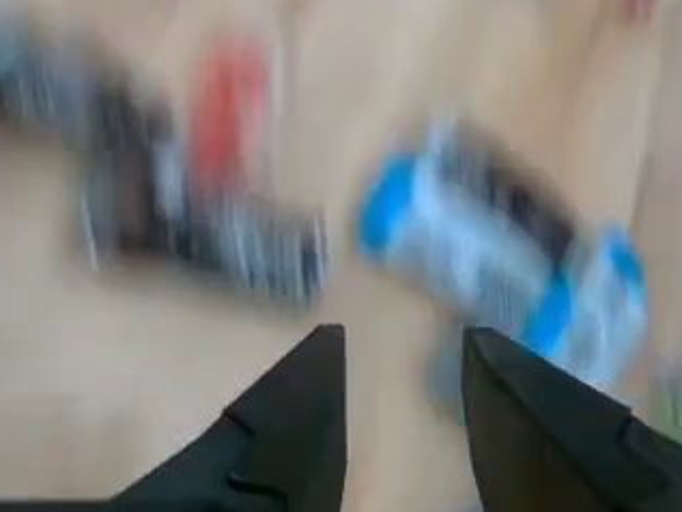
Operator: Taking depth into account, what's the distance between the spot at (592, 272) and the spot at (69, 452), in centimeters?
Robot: Straight line: 20.7 cm.
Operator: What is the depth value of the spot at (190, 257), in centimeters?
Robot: I'd say 20.9 cm.
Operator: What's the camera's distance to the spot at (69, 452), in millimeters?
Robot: Its depth is about 186 mm.
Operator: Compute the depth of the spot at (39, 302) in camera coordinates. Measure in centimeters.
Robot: 19.1 cm from the camera.
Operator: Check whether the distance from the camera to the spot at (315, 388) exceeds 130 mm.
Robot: No
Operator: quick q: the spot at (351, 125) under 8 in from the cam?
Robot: No
